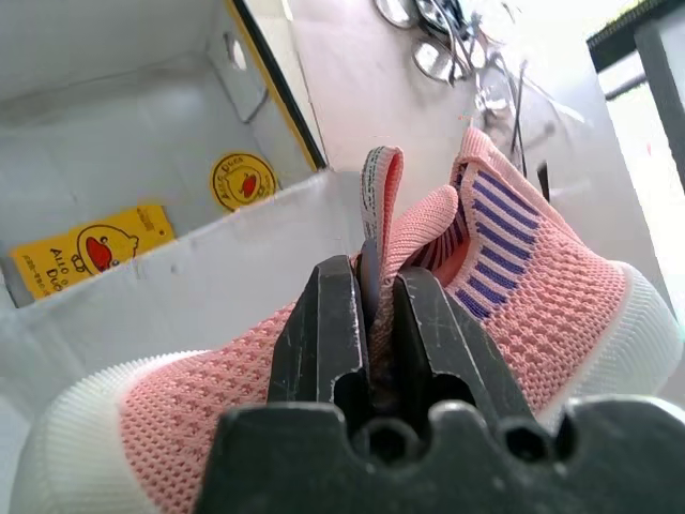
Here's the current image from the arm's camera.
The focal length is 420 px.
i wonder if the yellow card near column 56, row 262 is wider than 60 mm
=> no
